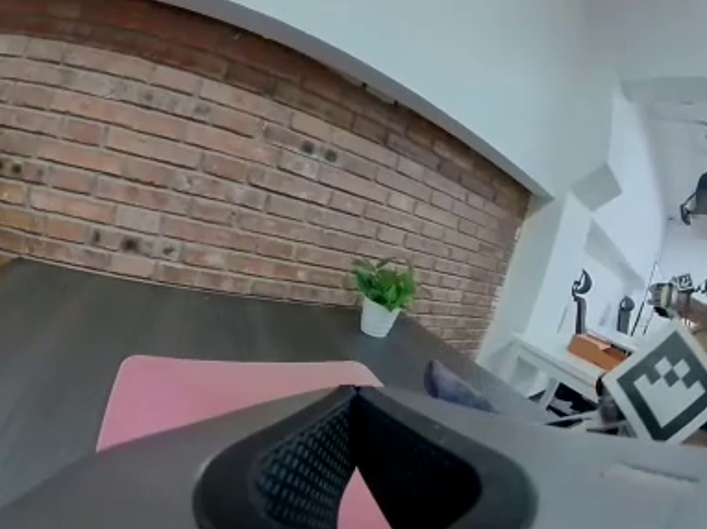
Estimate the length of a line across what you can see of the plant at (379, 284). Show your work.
True size ≈ 15.5 cm
Opposite edges: (357, 287), (414, 281)
Size in pixels = sqrt((414 - 357)^2 + (287 - 281)^2) = 57 px
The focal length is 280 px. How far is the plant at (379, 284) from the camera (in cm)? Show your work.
Depth = focal length * true size / size in pixels = 280 * 15.5 / 57 = 76.1 cm
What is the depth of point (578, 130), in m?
1.077
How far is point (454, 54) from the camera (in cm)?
71.3
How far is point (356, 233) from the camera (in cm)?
87.5
